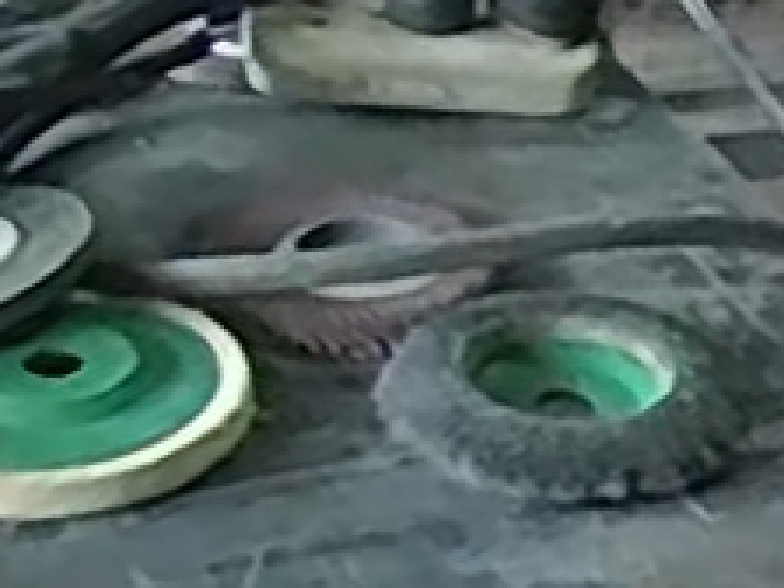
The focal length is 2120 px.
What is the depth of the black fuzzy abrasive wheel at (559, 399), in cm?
54.5
